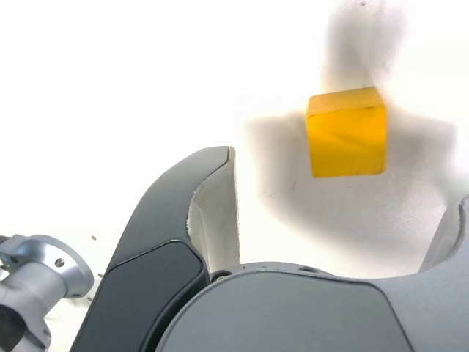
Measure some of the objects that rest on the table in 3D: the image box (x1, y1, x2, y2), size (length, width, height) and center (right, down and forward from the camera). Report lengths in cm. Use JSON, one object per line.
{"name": "yellow cube", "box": [306, 87, 387, 177], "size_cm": [4.2, 4.0, 3.9], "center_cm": [6.7, -2.8, 17.5]}

